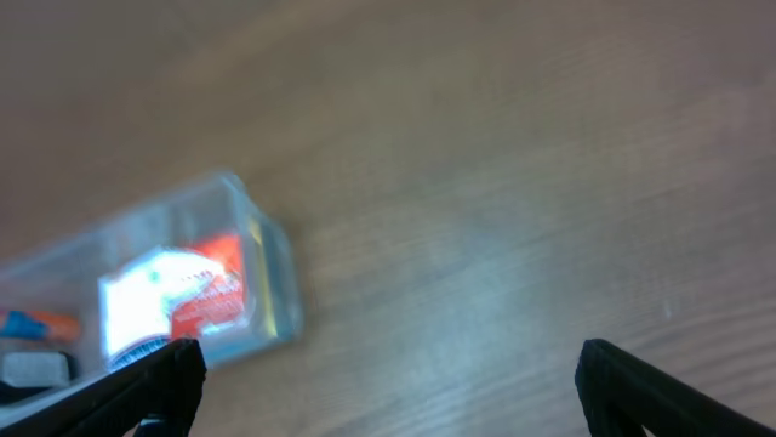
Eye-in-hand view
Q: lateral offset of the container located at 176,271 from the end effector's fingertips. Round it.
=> 18 cm left
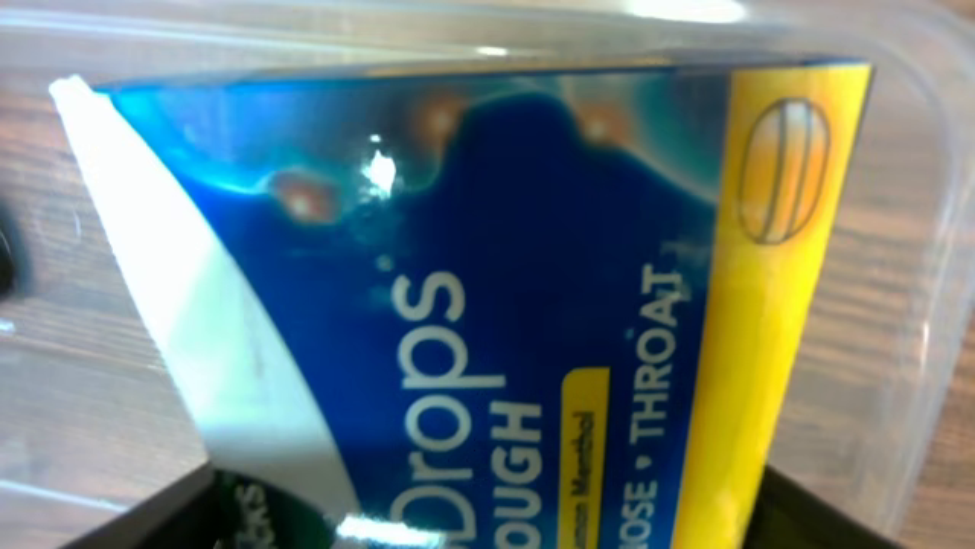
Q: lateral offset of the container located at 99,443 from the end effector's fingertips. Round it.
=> 17 cm left
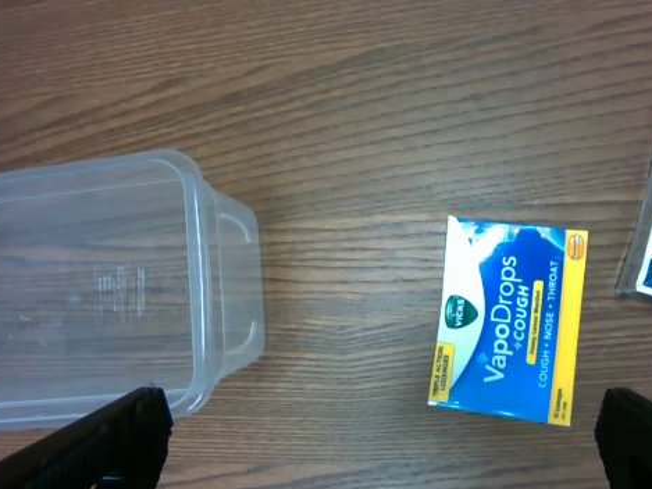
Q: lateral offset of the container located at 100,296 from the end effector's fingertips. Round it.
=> 21 cm left
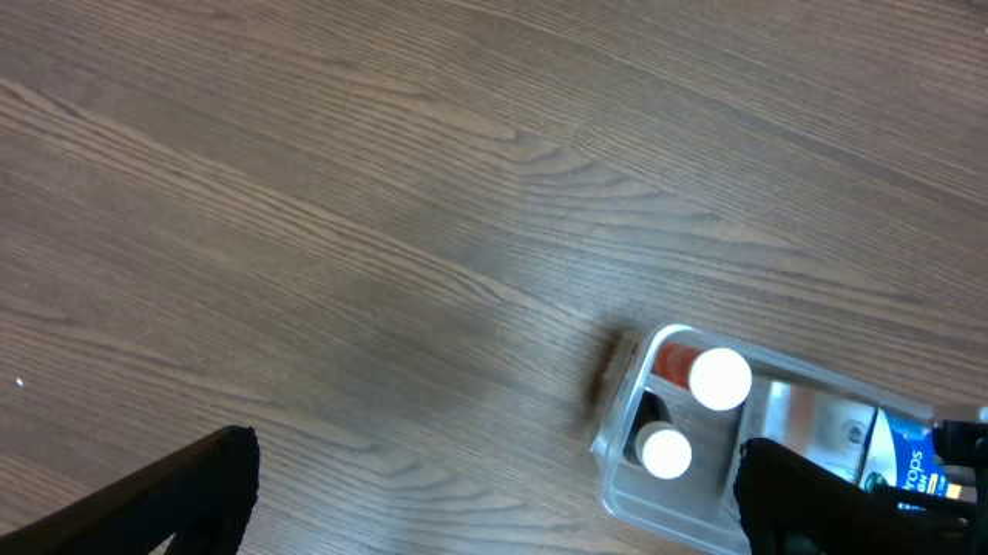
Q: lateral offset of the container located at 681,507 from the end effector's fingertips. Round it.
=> 15 cm right
